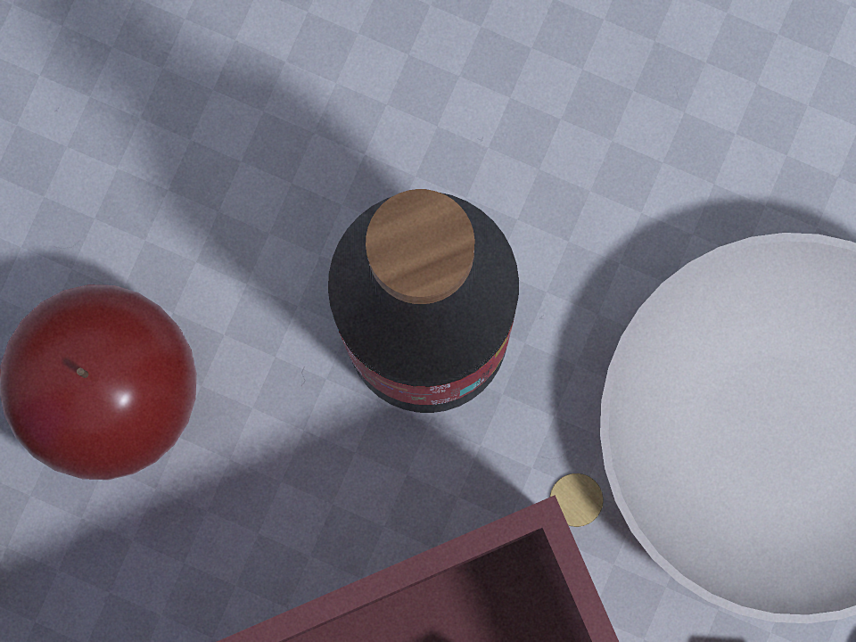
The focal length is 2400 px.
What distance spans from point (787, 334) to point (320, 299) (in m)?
0.173

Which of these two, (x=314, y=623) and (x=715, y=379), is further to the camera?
(x=715, y=379)

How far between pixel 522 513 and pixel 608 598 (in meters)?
0.128

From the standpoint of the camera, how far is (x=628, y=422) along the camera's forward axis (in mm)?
860

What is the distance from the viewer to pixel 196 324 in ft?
2.917

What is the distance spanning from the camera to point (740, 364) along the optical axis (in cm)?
88.2

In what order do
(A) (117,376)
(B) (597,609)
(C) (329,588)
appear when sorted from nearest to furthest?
(B) (597,609)
(A) (117,376)
(C) (329,588)

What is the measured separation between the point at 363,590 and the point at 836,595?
0.187m

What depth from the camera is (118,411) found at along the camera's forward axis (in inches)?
32.46

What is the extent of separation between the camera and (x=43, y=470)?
0.884m

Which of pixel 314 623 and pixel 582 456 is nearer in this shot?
pixel 314 623

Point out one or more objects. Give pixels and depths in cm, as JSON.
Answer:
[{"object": "bottle", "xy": [424, 299], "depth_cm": 66.3}]

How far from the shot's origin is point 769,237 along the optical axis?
0.848 meters

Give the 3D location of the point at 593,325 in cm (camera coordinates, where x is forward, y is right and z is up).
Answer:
(88.8, 6.1, -0.1)

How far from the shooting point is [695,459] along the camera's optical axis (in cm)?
87.8

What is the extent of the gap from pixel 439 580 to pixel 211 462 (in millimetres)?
94

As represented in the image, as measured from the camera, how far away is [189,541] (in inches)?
34.66

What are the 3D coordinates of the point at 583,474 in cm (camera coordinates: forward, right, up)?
(88.0, 5.7, -5.6)
